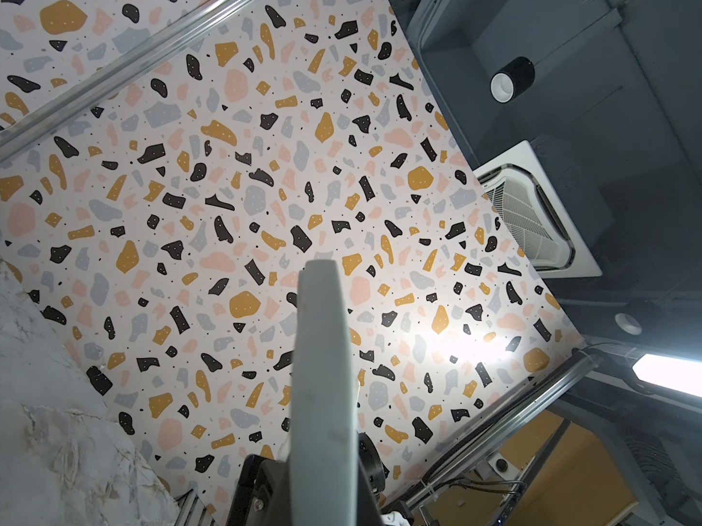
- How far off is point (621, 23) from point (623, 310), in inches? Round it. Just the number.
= 63
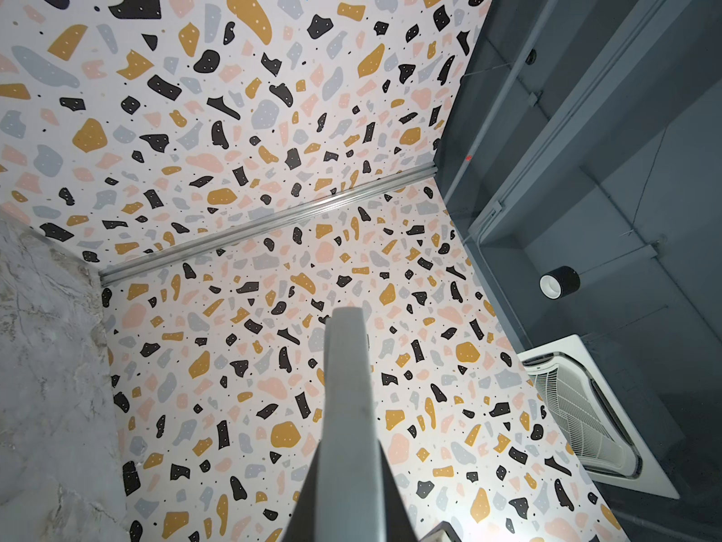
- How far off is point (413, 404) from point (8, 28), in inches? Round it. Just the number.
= 35
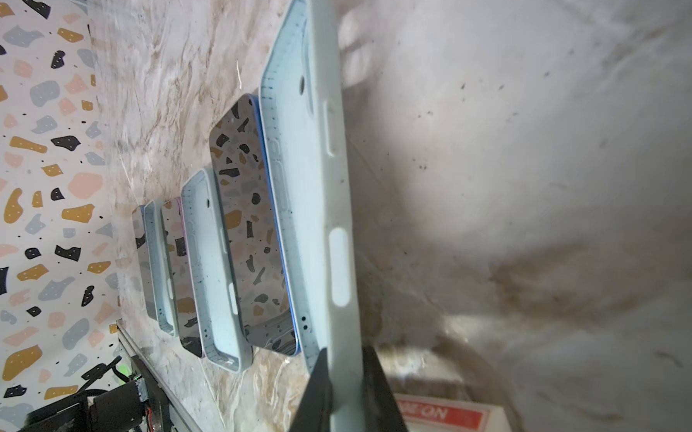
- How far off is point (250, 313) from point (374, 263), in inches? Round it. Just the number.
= 4
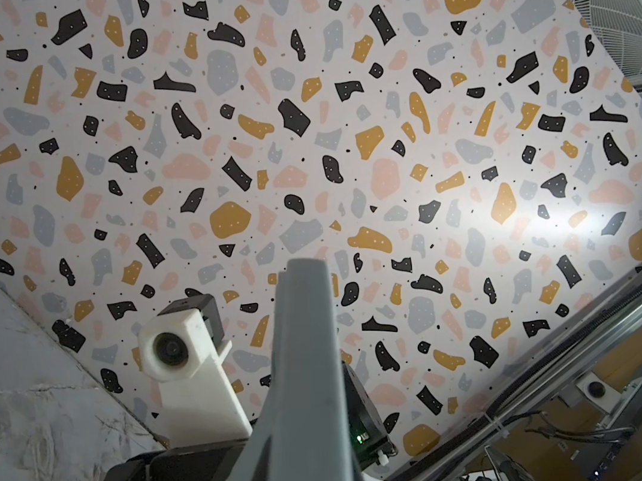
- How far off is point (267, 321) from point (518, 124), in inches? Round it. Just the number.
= 21
